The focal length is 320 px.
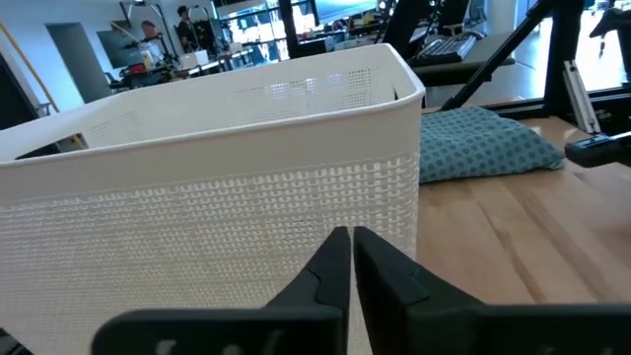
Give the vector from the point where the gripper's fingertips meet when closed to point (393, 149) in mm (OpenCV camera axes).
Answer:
(24, -33, 32)

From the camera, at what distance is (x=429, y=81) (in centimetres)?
101.9

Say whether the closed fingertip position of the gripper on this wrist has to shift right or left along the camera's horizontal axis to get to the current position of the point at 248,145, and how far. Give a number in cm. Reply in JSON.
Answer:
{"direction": "left", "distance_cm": 4.1}

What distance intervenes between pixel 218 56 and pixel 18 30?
7.449 feet

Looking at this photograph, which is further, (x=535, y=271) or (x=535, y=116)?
(x=535, y=116)

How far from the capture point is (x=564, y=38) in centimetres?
58.8

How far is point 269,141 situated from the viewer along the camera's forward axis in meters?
0.140

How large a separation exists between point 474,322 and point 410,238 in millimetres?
142

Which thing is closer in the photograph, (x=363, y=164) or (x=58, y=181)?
(x=363, y=164)

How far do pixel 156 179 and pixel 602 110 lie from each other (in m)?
0.812

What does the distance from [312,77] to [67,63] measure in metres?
5.068

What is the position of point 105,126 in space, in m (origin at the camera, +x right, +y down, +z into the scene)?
(-0.266, -0.067, 0.396)

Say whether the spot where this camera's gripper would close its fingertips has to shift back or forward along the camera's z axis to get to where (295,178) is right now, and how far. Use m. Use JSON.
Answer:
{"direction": "forward", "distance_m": 0.041}

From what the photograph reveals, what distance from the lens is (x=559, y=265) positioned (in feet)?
1.015

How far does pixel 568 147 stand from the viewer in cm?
36.1

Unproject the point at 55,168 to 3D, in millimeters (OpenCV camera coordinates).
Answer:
(-134, -6, 161)

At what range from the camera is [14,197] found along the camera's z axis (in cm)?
17.6

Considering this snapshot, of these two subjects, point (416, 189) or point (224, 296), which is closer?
point (416, 189)

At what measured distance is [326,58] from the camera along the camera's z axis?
0.394m

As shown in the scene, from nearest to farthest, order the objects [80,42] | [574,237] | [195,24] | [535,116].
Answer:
[574,237] → [535,116] → [80,42] → [195,24]

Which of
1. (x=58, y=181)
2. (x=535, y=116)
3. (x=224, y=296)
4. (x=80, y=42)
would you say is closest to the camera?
(x=58, y=181)

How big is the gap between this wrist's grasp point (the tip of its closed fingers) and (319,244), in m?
0.064

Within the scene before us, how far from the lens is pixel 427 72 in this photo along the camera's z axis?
3.288ft

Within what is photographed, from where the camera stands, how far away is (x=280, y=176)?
0.150 m

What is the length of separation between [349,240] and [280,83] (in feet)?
1.150

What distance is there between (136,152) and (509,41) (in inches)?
27.62

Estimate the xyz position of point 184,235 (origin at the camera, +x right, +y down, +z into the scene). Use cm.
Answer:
(-7.4, 3.0, 17.7)
